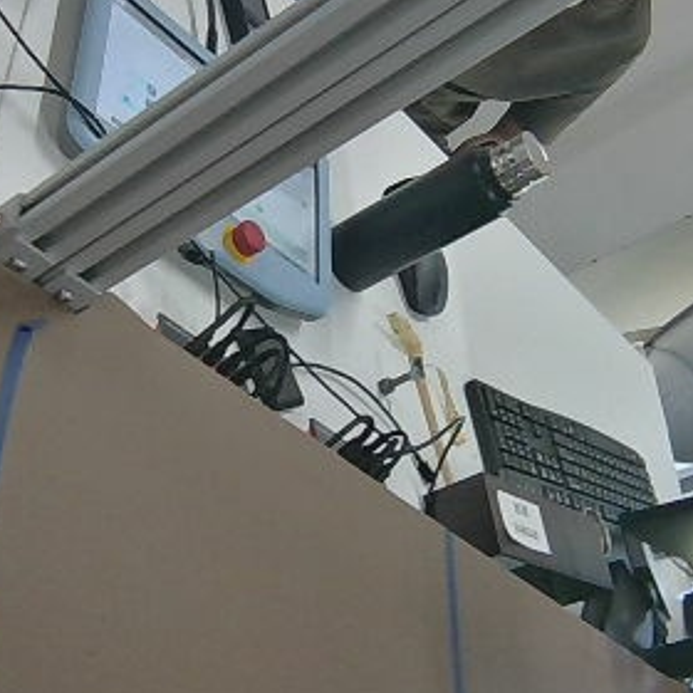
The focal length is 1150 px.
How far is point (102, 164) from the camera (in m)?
0.565
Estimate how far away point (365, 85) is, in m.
0.518
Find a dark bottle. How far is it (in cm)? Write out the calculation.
Pixel: (464, 191)
Endpoints: (418, 179), (456, 239)
Apparent span = √((456 − 418)² + (239 − 179)²) = 71 px
True span ≈ 6.7 cm
Depth = focal length × true span / apparent span = 1150 × 6.7 / 71 = 108.5 cm
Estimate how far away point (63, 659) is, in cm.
54.3
